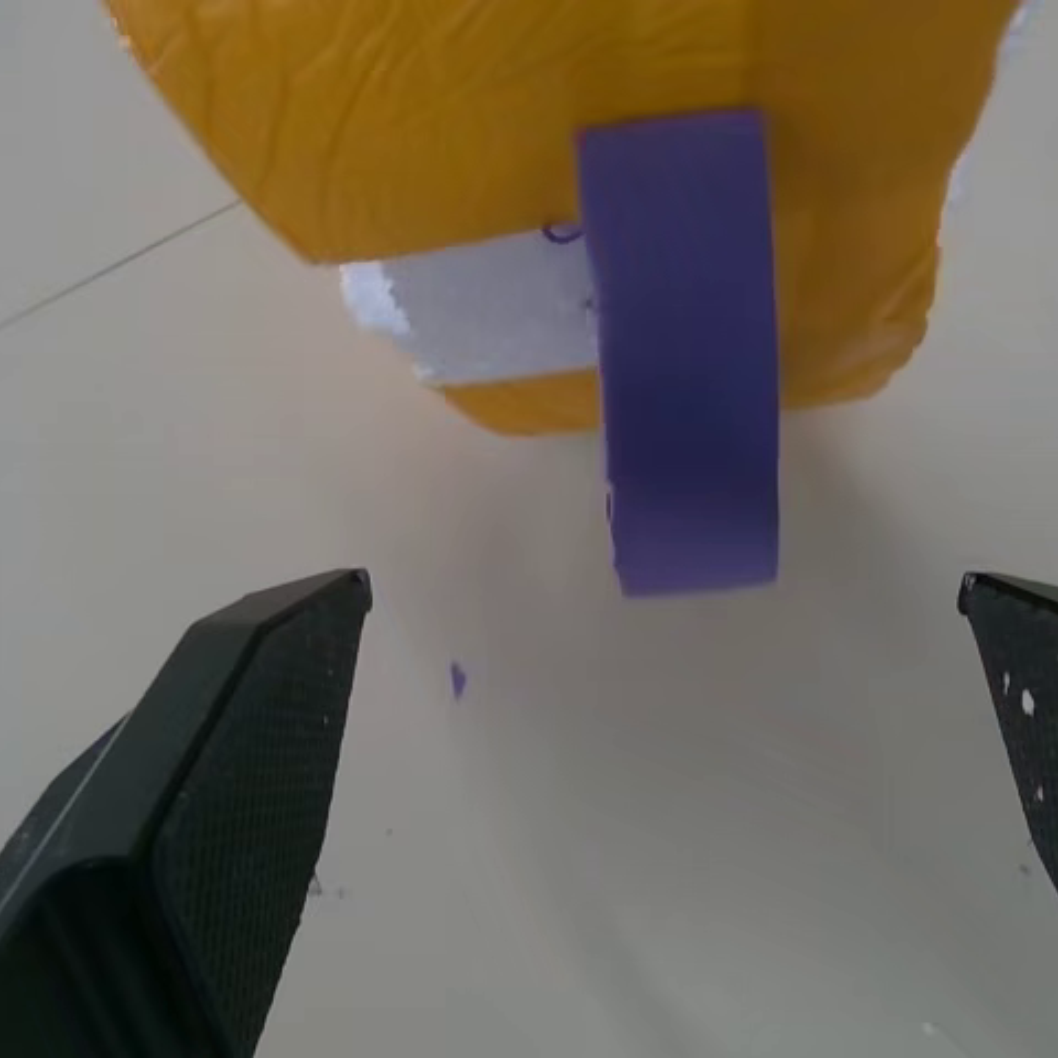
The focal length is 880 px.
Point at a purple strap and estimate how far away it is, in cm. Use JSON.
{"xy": [677, 214], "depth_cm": 8.8}
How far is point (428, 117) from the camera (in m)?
0.086
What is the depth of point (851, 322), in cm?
11.9
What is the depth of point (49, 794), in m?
0.062
